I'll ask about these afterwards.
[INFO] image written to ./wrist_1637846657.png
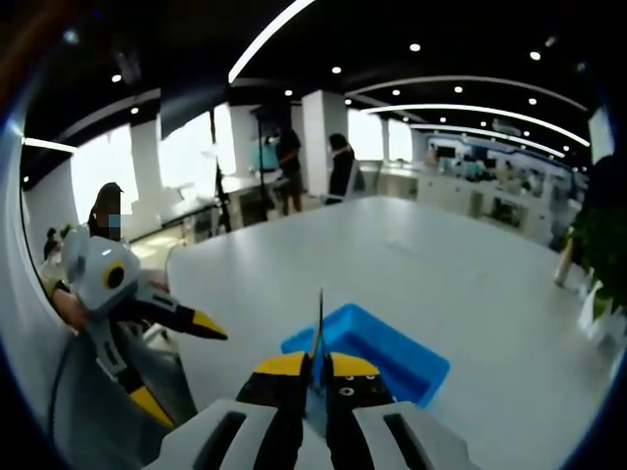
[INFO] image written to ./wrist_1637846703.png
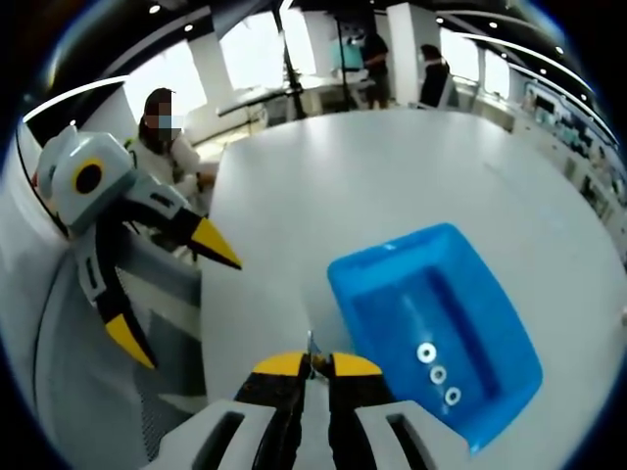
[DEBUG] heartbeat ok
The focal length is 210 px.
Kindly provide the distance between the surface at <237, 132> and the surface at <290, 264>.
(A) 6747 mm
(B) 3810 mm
B
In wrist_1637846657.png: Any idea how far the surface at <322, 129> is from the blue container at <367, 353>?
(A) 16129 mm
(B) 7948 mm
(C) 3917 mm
C
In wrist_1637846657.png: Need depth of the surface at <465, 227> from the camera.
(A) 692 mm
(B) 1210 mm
A
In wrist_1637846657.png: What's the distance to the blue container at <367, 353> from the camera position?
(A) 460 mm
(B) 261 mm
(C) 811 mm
B
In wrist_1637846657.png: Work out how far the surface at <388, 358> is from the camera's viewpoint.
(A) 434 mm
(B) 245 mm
B
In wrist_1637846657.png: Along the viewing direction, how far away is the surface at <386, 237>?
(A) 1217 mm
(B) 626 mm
B
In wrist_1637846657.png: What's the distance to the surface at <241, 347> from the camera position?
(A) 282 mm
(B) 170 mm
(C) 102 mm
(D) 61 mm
A
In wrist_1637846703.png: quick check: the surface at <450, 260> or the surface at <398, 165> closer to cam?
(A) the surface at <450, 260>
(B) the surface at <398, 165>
A
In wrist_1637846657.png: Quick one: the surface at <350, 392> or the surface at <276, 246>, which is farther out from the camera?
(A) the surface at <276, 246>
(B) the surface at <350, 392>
A
